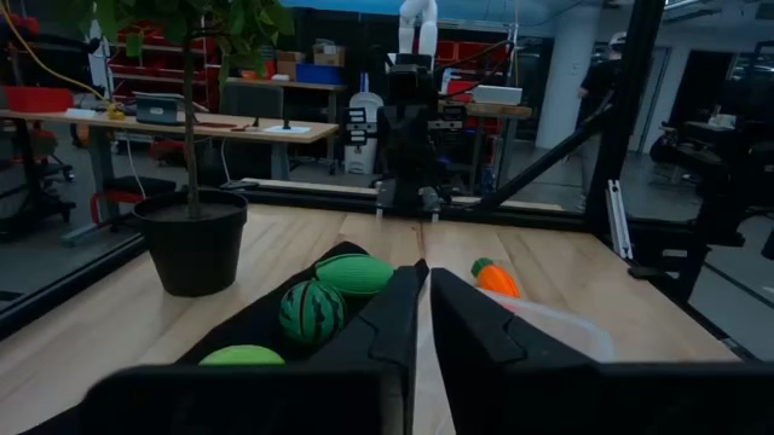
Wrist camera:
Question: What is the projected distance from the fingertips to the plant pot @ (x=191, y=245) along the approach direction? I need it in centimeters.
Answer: 29.6 centimeters.

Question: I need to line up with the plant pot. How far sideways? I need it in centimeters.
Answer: 22.9 centimeters left.

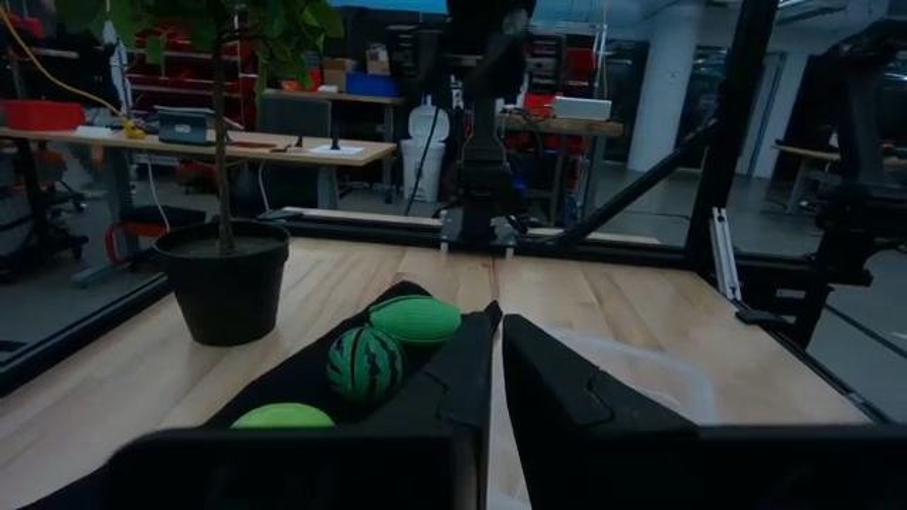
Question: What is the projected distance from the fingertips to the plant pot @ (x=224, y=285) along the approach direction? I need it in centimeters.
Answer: 29.7 centimeters.

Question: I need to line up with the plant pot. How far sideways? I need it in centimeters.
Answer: 22.9 centimeters left.

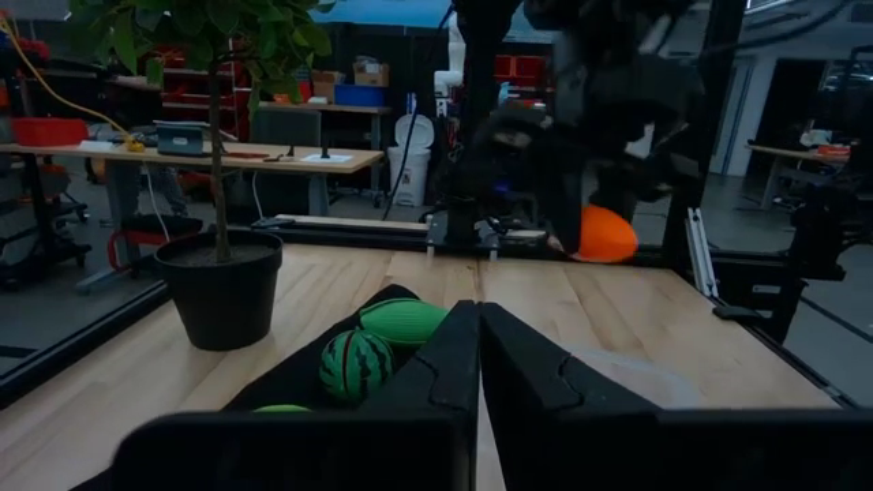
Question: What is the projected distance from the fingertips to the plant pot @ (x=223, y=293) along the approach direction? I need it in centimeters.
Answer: 29.5 centimeters.

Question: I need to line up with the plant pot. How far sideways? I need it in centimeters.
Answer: 22.5 centimeters left.

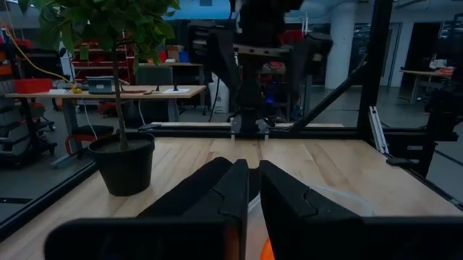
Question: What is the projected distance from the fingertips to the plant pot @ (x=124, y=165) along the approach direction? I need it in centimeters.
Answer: 29.1 centimeters.

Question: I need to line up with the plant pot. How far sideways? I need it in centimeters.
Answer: 21.4 centimeters left.

